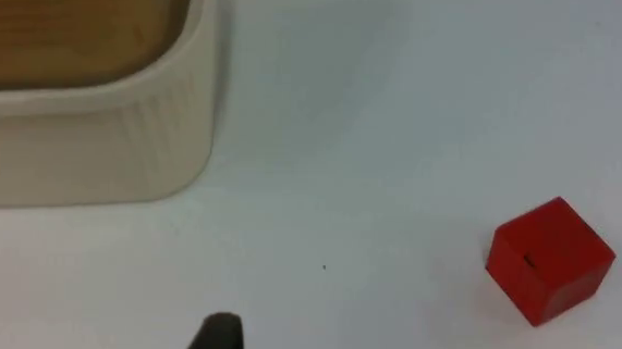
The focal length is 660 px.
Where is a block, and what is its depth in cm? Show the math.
Location: (550, 261)
Endpoints: (506, 293), (588, 225)
Apparent size = √((588 - 506)² + (293 - 225)²) = 107 px
Actual size ≈ 6.5 cm
Distance = focal length · actual size / apparent size = 660 · 6.5 / 107 = 40.1 cm
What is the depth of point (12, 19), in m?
0.378
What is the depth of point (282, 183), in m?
0.508
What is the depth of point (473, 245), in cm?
45.9
